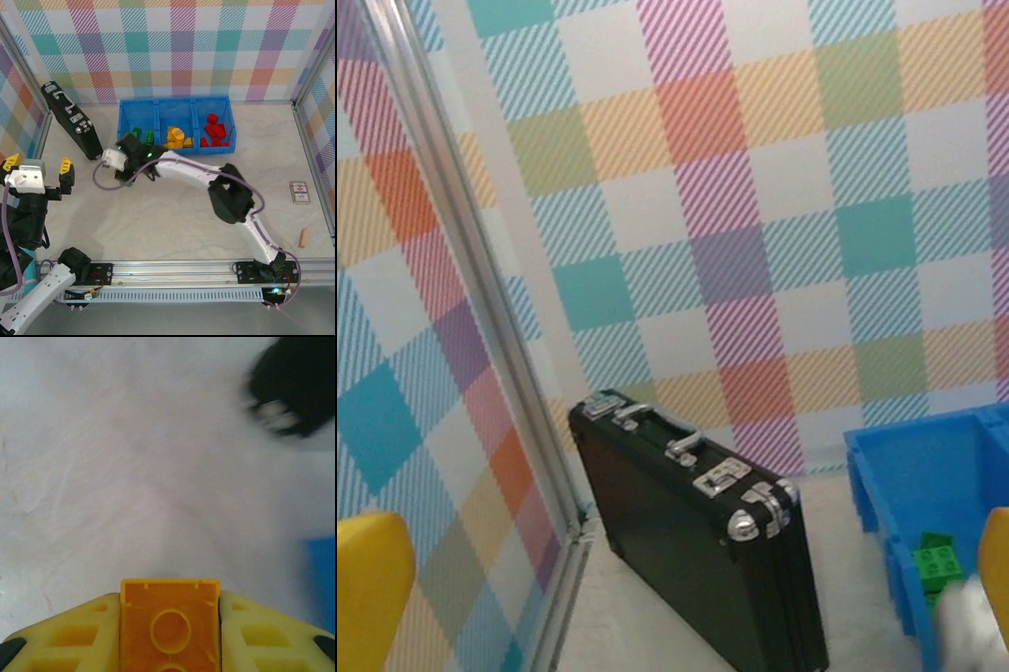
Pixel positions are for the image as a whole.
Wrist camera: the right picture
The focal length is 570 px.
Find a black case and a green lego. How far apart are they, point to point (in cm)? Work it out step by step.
Black case: pixel (698, 543), depth ≈ 45.0 cm
Green lego: pixel (942, 561), depth ≈ 52.6 cm
Difference across the image ≈ 23.3 cm
Depth difference = 52.6 − 45.0 = 7.6 cm
Distance = √(difference across the image² + depth difference²) = √(23.3² + 7.6²) = 24.5 cm
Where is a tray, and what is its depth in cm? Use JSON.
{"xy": [931, 471], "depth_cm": 63.4}
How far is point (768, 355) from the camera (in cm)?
73.2
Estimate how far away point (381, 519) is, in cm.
8.6
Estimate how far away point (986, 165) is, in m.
0.637
